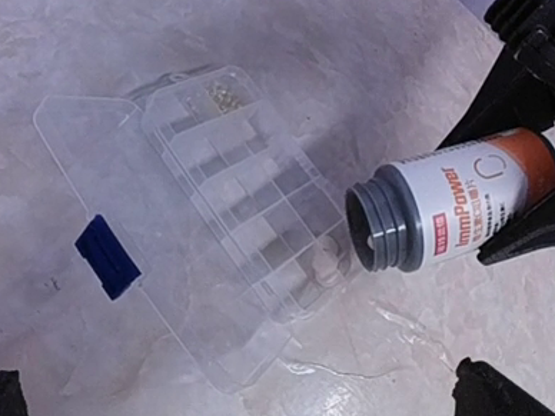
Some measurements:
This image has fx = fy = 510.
Question: If the pills near column 220, row 97 and the supplement bottle near column 459, row 213 got mixed up and traded places, where would the supplement bottle near column 459, row 213 sit relative to the pills near column 220, row 97 afterward, right or left?
[1] right
[2] left
Answer: 2

Question: If I want to set a napkin beside the supplement bottle near column 459, row 213 on the side away from the pills near column 220, row 97, which side of the supplement bottle near column 459, row 213 is that in the image, left or right?
[1] right
[2] left
Answer: 1

